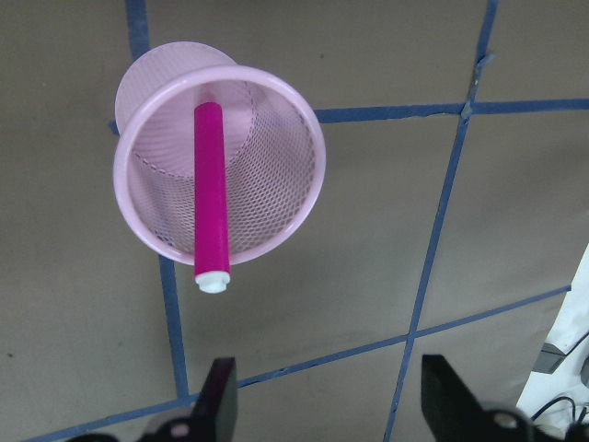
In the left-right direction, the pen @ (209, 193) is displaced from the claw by 5 centimeters left.
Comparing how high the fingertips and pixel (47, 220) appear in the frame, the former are lower.
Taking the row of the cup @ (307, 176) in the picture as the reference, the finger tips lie below it.
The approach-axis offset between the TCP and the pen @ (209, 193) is 4 centimeters.
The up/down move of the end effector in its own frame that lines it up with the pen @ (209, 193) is 7 centimeters up.
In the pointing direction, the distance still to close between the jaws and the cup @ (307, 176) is 5 centimeters.
